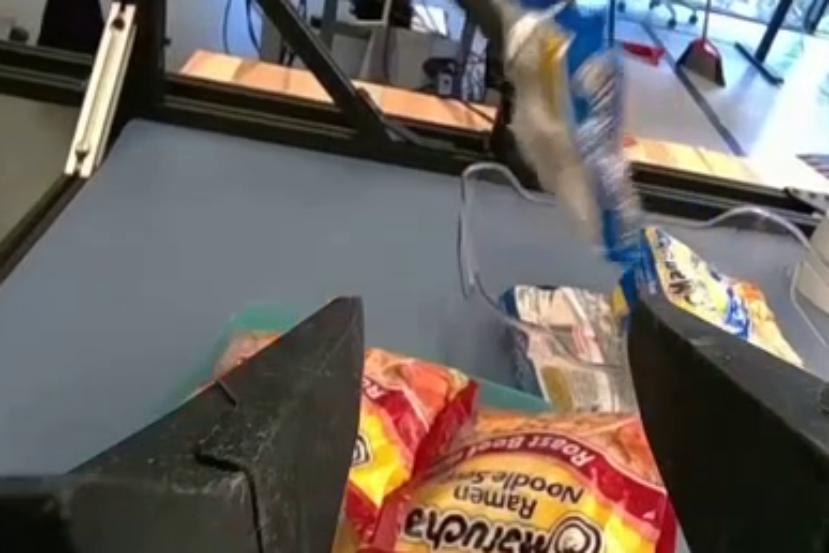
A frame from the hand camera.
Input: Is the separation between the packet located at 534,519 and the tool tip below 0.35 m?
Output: Yes.
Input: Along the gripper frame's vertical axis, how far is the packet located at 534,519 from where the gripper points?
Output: Down: 0.138 m.
